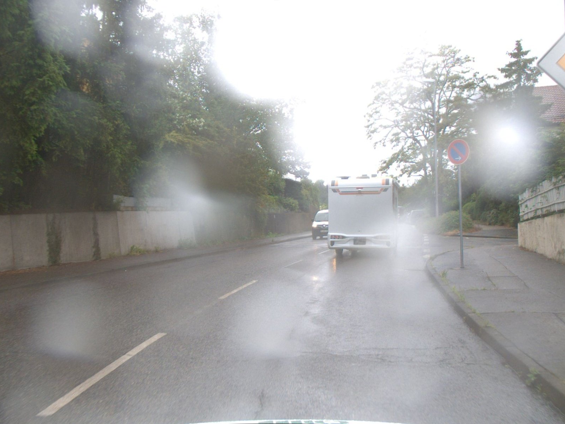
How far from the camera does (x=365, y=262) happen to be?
19004 millimetres

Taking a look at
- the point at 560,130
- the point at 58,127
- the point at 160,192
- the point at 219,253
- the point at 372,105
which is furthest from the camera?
the point at 372,105

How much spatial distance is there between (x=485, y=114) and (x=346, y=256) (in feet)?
46.1

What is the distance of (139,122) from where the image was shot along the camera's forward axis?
1862cm

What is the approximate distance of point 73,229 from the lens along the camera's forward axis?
16401mm

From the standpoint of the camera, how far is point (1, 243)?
1341cm

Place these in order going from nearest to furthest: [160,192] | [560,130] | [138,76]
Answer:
[560,130], [138,76], [160,192]

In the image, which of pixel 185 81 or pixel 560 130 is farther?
pixel 185 81

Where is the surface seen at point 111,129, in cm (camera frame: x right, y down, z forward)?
(-411, -189, 1360)

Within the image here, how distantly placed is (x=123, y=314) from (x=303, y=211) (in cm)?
4133

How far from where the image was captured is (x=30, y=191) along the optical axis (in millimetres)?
14634

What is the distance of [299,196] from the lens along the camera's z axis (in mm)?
51168

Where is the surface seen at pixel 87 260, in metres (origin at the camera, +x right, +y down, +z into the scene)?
(-5.82, 1.38, 16.88)

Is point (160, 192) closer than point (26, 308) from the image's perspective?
No

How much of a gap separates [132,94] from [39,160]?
6.48m

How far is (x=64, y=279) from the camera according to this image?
12202 millimetres

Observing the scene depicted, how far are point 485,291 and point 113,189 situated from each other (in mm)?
12713

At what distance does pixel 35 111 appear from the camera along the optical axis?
10.9m

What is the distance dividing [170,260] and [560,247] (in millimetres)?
11020

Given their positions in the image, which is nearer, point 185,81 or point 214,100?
point 185,81

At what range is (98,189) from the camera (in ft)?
64.7

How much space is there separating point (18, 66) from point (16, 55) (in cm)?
29

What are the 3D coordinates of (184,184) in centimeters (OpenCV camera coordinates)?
(-441, -119, 2561)
